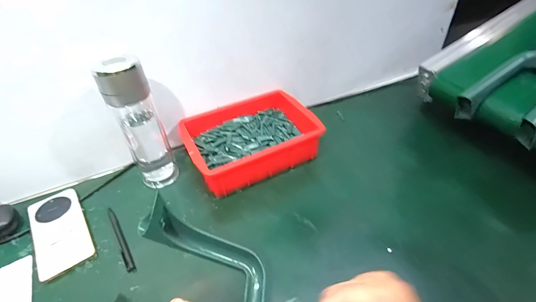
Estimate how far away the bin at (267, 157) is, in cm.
58.5
